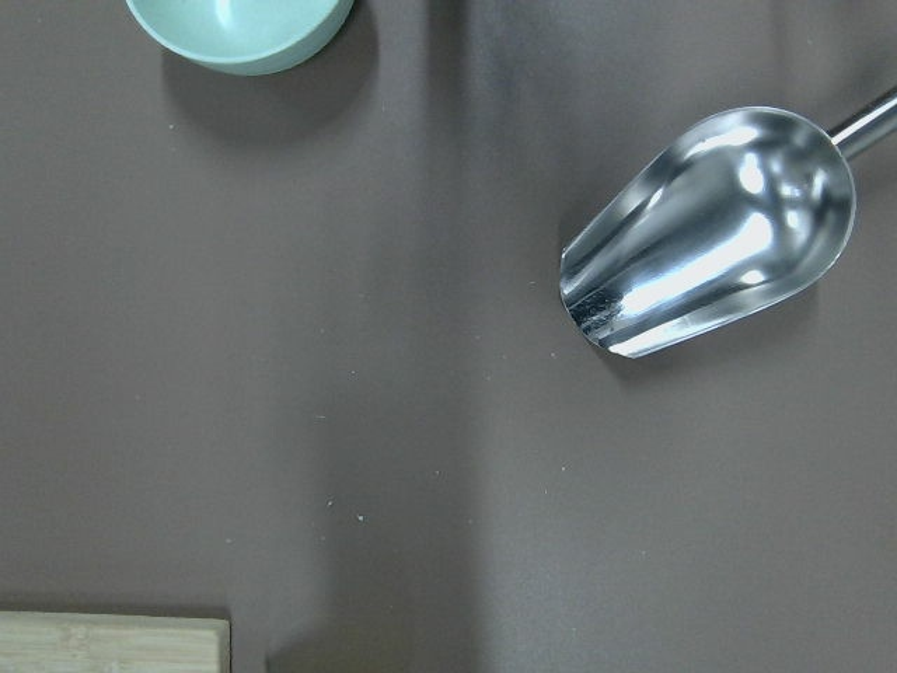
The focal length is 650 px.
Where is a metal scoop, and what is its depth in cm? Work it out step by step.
Pixel: (736, 218)
Opposite edges: (695, 126), (781, 299)
Apparent size = √((781 - 695)² + (299 - 126)²) = 193 px
Real size ≈ 9.9 cm
Distance = focal length · real size / apparent size = 650 · 9.9 / 193 = 33.3 cm
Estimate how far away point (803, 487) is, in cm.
35.0
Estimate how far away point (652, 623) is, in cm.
35.3
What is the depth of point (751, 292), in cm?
33.2
